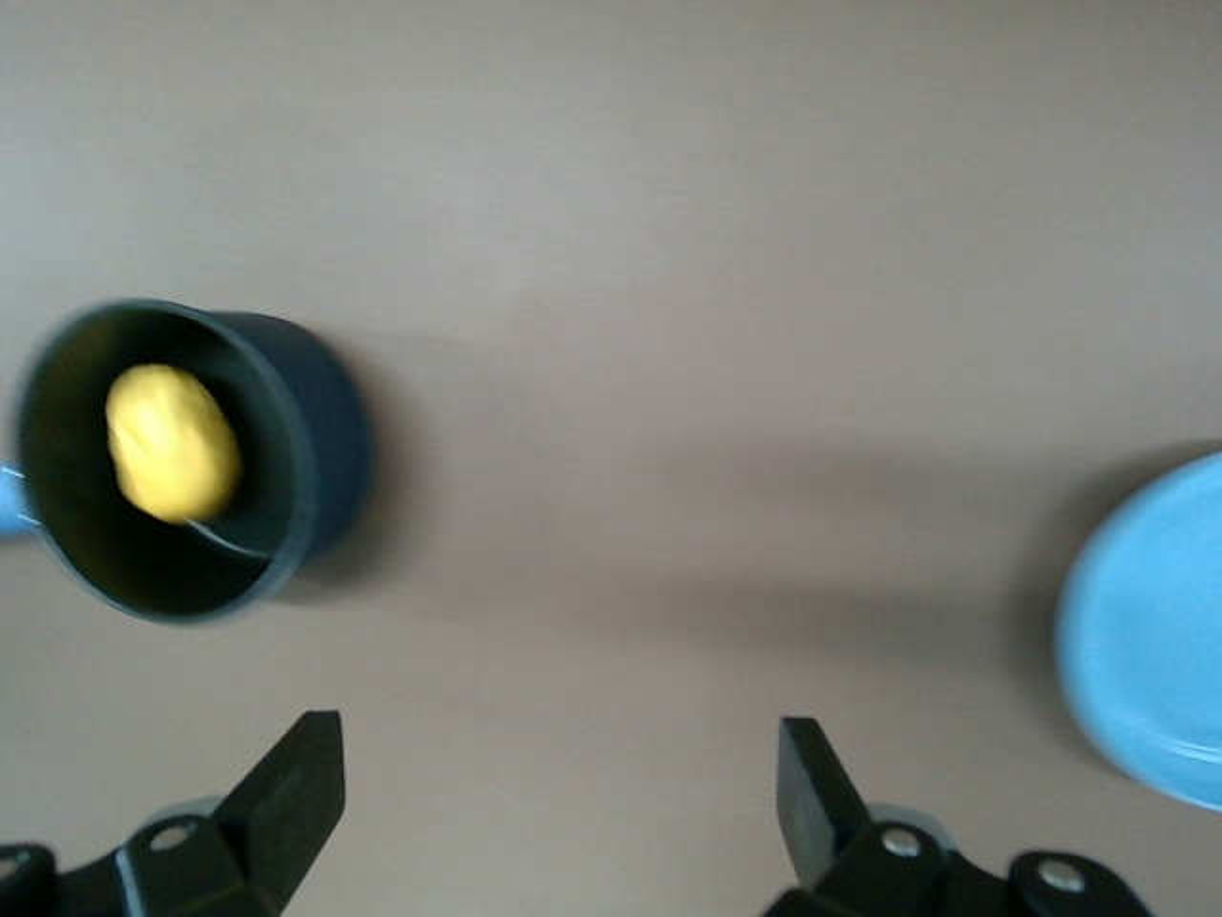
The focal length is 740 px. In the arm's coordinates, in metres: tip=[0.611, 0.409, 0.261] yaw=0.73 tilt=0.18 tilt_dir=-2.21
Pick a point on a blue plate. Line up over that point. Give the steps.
Blue plate: pixel (1138, 625)
Going straight down, the gripper lands at: (672, 495)
Gap right in the picture: about 0.249 m
Gap up in the picture: about -0.064 m
Picture right, in the arm's axes = (cos(yaw), sin(yaw)) = (cos(0.73), sin(0.73)) = (0.745, 0.667)
Picture up, in the arm's axes = (-sin(yaw), cos(yaw)) = (-0.667, 0.745)
Move = gap right * picture right + gap up * picture up = 0.249 * (0.745, 0.667) + (-0.064) * (-0.667, 0.745) = (0.228, 0.118) m
Goal = tip + move = (0.611, 0.409) + (0.228, 0.118) = (0.839, 0.527) m
Length of the move = sqrt(0.228^2 + 0.118^2) = 0.257 m
Lined up before moving (within 0.02 m)? 0.257 >= 0.02, so no
